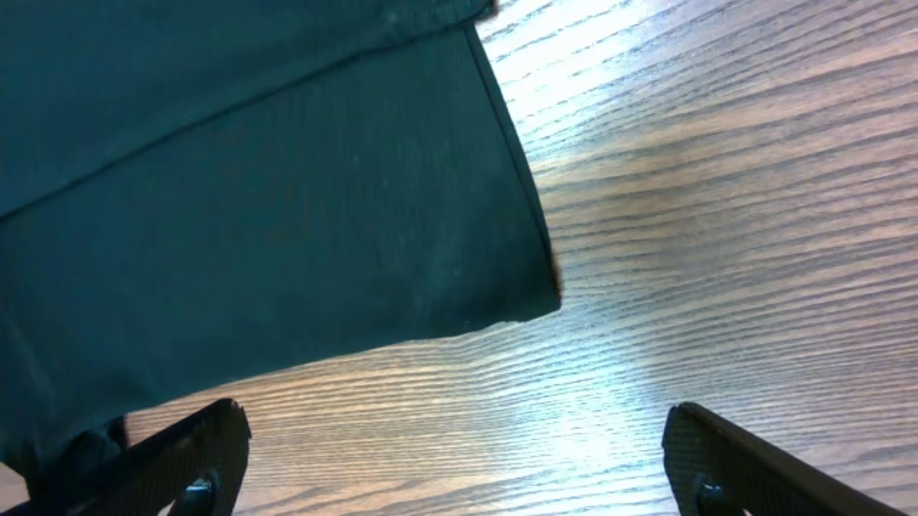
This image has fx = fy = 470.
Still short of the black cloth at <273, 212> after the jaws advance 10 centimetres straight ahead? Yes.
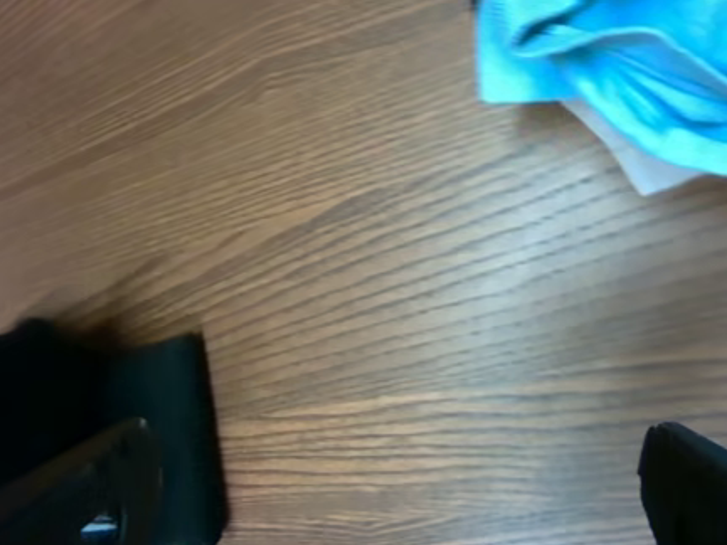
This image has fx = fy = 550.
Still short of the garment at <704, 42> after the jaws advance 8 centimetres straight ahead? Yes.
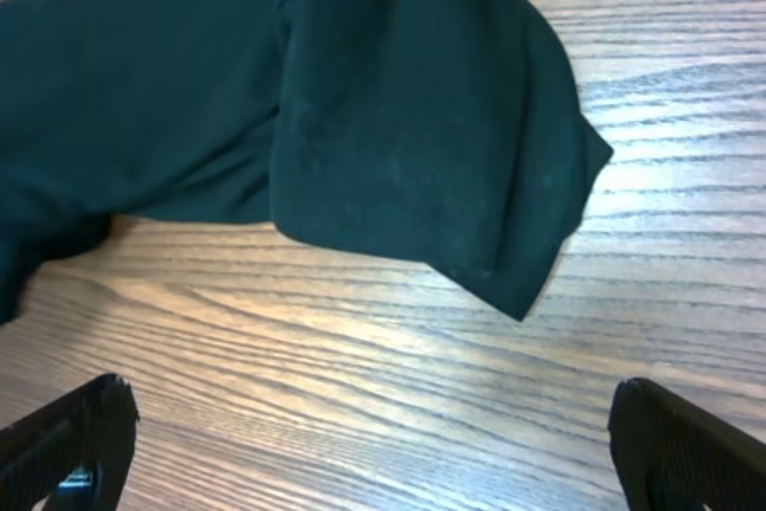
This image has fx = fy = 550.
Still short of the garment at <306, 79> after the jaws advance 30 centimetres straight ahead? No.
